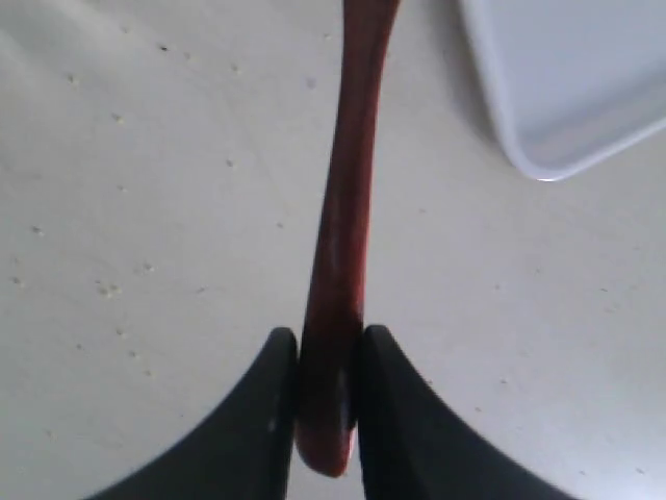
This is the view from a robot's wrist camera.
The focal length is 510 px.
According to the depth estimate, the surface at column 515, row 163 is 23.8 centimeters from the camera.
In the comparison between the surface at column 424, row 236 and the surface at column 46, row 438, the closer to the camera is the surface at column 46, row 438.
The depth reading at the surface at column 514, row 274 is 25.7 centimeters.
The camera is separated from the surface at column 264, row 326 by 21.5 centimeters.
